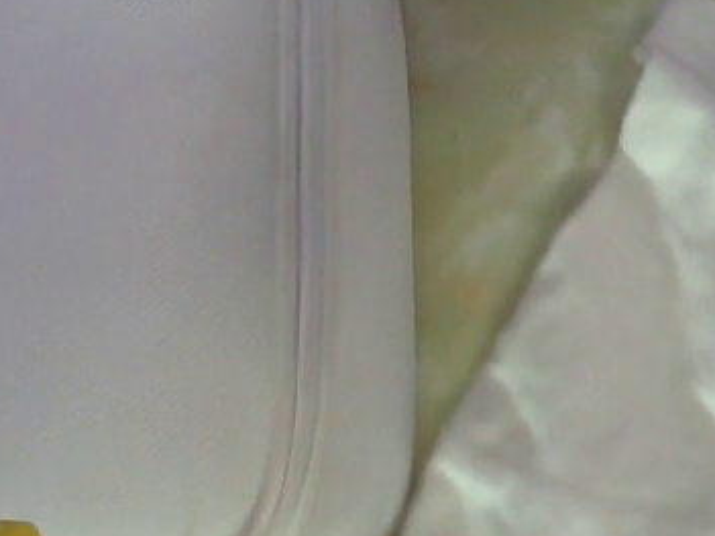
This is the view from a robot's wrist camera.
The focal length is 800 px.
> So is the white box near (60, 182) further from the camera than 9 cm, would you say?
yep
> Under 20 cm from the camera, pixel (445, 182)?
nope
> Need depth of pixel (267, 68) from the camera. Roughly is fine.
roughly 18 cm
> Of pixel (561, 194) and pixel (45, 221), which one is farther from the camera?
pixel (561, 194)
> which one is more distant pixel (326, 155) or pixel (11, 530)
pixel (326, 155)
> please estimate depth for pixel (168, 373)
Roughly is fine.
roughly 17 cm
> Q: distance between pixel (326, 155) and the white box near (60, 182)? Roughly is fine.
roughly 6 cm
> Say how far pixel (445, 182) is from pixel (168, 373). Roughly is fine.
roughly 12 cm
